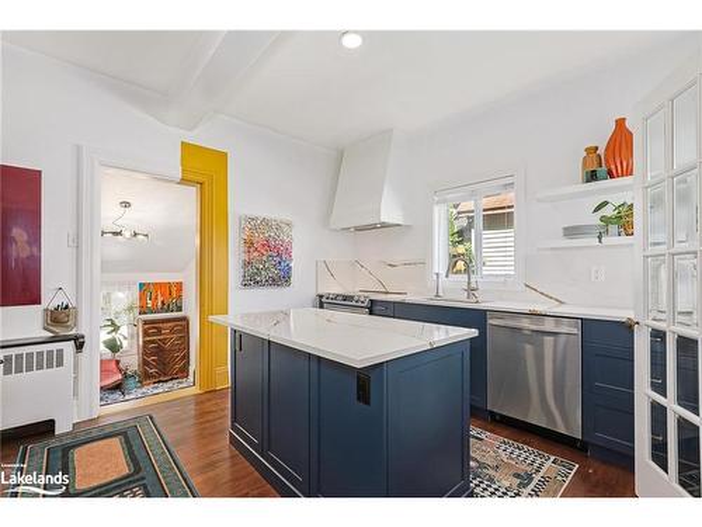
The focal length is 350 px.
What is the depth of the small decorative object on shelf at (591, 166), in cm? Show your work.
Edge pixels: (591, 145), (591, 181)
Real span ≈ 26.1 cm
Span in the image = 181 - 145 = 36 px
Depth = focal length · real span / span in the image = 350 · 26.1 / 36 = 253.8 cm
